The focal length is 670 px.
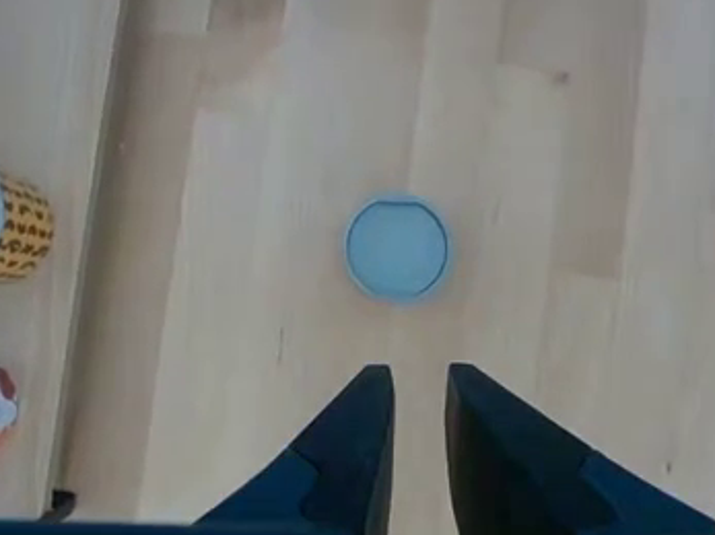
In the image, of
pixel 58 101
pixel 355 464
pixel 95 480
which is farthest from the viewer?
pixel 95 480

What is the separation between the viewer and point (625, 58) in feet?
1.43

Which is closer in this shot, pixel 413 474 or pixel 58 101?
pixel 58 101

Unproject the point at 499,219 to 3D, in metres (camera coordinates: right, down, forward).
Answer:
(0.091, -0.031, 0.427)

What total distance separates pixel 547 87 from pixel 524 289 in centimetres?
13.2

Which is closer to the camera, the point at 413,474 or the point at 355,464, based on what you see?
the point at 355,464

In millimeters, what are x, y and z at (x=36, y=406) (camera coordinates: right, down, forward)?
(-181, 78, 370)

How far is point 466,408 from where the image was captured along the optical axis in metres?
0.09

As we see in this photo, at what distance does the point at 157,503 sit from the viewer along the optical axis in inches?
16.13

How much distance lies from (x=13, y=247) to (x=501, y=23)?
1.062 feet

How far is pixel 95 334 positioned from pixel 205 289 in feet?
0.24

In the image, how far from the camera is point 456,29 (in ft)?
1.43

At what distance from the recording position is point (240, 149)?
1.398 ft

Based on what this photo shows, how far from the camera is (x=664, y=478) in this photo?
0.42 m

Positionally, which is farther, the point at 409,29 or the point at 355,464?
the point at 409,29

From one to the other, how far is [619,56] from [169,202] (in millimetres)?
306

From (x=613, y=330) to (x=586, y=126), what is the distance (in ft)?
0.43

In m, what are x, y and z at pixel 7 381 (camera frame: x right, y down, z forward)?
(-0.194, 0.063, 0.364)

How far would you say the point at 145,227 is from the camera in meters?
0.42

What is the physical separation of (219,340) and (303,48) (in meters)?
0.20

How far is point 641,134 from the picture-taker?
43.3cm

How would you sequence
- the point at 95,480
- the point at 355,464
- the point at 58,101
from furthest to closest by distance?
the point at 95,480 → the point at 58,101 → the point at 355,464

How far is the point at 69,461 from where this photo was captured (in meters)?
0.41
